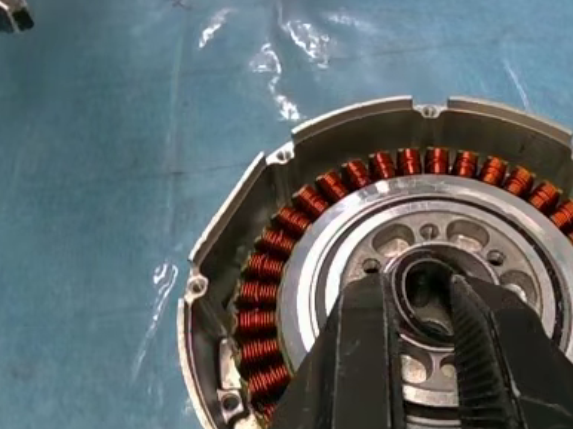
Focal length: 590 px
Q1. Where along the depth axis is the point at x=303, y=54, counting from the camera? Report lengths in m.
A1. Approximately 0.193 metres.

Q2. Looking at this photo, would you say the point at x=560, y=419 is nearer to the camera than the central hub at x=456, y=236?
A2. Yes

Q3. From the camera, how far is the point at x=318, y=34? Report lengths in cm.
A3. 19.8 centimetres.

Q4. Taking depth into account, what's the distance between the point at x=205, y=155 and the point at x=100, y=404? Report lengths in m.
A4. Looks like 0.073 metres.

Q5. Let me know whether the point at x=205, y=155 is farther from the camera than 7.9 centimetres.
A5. Yes

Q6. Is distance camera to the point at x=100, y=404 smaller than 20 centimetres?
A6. Yes

